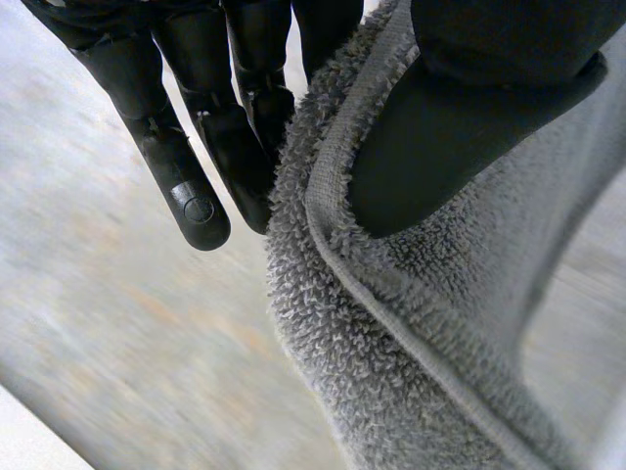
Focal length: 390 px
For the point at (561, 406) versus the point at (128, 253), the deeper object is the point at (128, 253).
The picture puts the point at (26, 441) at a depth of 0.532 m.
In the real scene, the point at (561, 406) and the point at (238, 395) are separated by 0.420 m, point to point.
The point at (116, 265) sits 0.587 m from the camera.
The point at (238, 395) appears at a camera distance of 0.531 m.
In camera coordinates, the point at (306, 400) has a depth of 0.518 m.
Relative to the camera, the point at (282, 437) sits at a depth of 0.513 m.
